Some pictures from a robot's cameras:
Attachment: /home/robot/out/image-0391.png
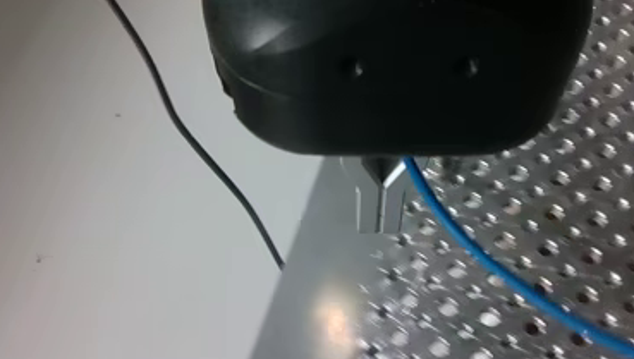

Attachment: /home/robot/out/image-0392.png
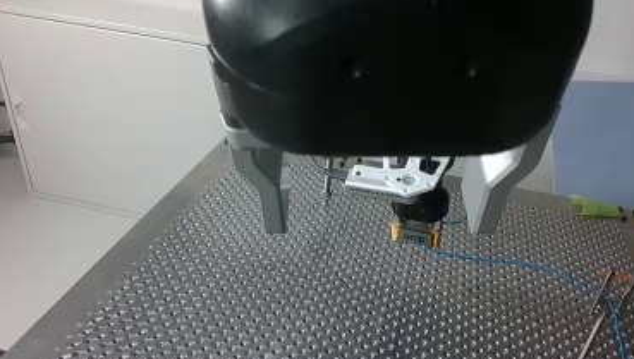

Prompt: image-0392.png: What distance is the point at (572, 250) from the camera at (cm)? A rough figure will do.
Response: 84

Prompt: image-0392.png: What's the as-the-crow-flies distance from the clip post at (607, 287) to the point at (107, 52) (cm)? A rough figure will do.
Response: 148

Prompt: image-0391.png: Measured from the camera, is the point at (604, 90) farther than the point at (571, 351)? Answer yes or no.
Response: Yes

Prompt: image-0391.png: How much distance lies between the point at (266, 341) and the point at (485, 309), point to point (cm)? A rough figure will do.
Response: 11

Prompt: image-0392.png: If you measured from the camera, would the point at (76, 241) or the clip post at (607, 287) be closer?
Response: clip post at (607, 287)

